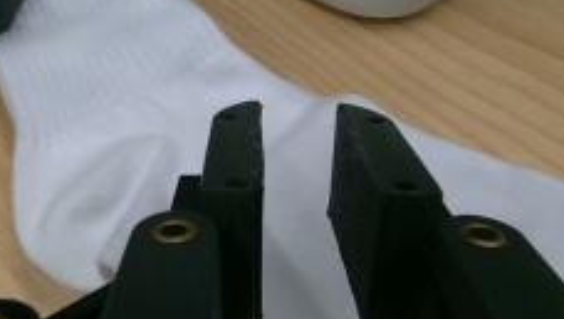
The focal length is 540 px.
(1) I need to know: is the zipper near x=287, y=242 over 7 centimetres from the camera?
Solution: Not found
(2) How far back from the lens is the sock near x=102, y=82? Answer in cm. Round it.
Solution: 18 centimetres
